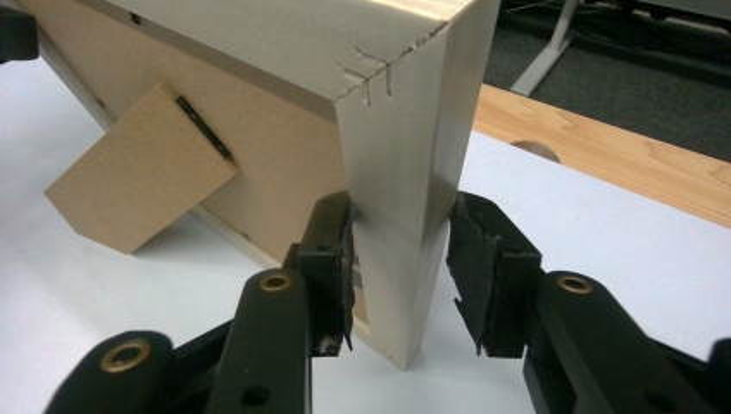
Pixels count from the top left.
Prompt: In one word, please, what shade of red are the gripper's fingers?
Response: Black

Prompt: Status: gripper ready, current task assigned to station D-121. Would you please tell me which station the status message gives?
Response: Station D-121

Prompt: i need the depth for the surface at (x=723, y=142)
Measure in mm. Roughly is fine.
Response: 1128 mm

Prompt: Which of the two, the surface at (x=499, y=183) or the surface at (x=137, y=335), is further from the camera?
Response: the surface at (x=499, y=183)

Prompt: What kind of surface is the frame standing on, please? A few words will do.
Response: A smooth white tabletop

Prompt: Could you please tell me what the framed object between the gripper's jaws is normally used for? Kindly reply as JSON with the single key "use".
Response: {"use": "displaying a picture or photo"}

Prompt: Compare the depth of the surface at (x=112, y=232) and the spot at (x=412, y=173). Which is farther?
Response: the surface at (x=112, y=232)

